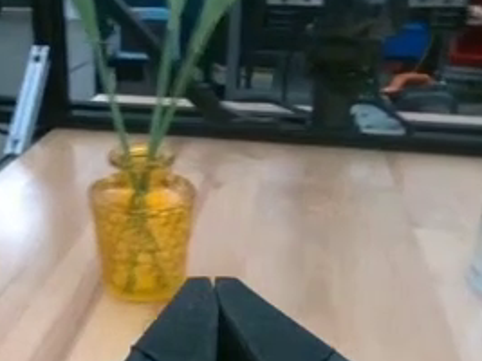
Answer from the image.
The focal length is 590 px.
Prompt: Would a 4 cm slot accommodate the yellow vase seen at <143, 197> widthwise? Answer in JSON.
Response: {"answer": false}

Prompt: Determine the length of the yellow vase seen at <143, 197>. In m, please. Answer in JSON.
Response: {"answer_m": 0.106}

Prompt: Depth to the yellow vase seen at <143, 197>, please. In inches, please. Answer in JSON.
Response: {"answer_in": 15.3}

